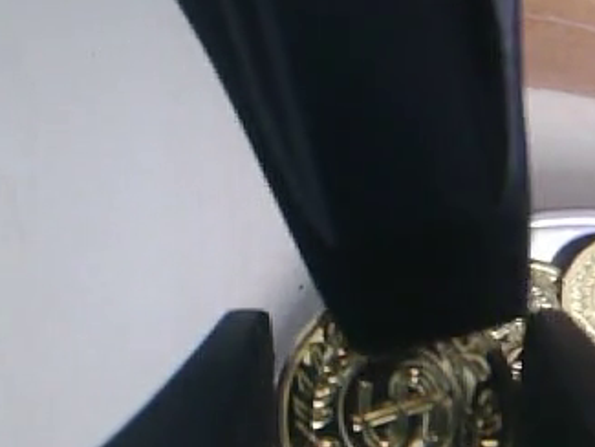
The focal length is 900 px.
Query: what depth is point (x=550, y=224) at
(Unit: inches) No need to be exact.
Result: 10
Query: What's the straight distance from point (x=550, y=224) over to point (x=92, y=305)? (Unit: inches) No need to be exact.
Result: 5
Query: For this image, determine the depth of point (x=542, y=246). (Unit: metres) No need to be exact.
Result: 0.26
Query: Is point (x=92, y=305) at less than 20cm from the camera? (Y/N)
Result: N
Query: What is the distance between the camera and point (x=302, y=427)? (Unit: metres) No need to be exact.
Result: 0.13
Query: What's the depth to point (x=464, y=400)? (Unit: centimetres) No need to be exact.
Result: 12
